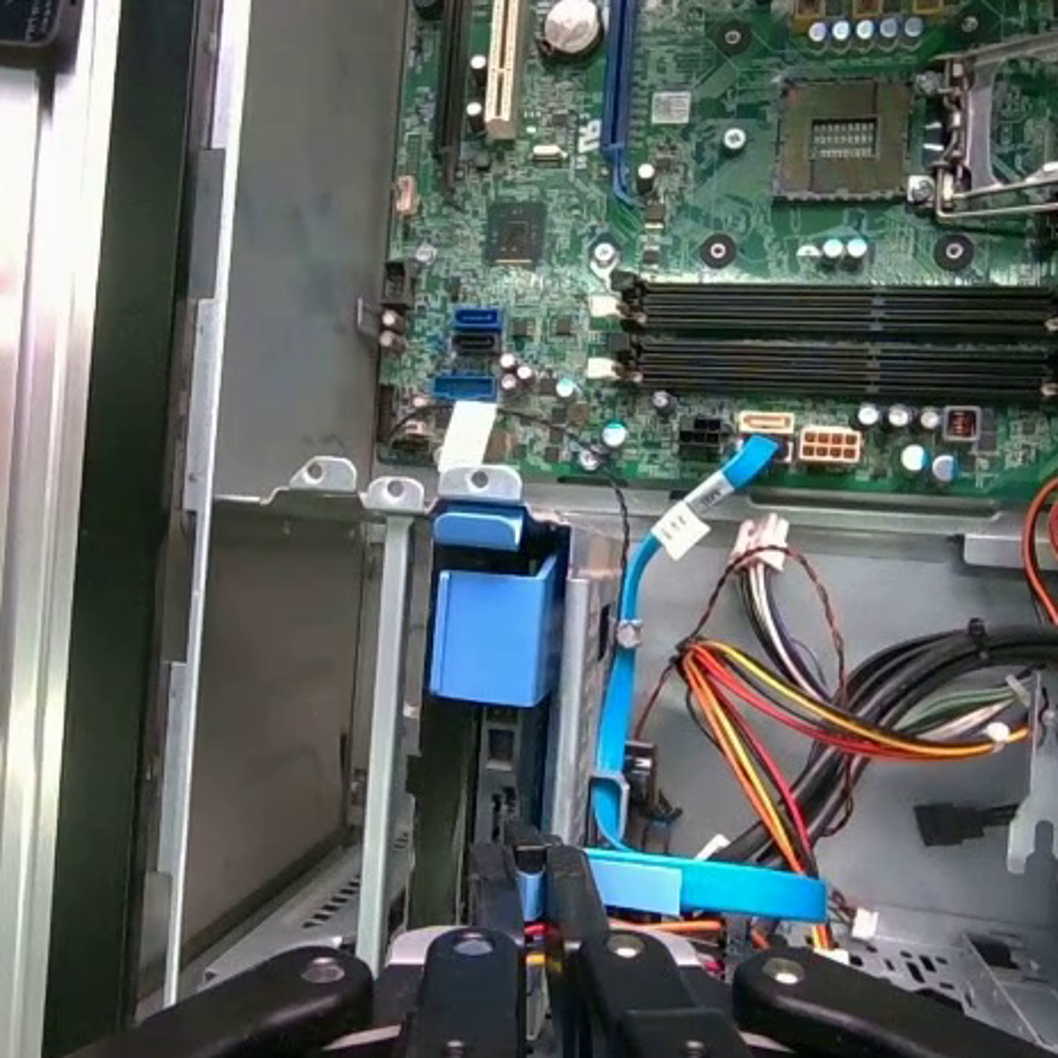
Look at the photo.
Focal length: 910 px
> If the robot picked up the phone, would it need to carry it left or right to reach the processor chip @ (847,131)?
right
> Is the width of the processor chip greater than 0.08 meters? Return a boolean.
false
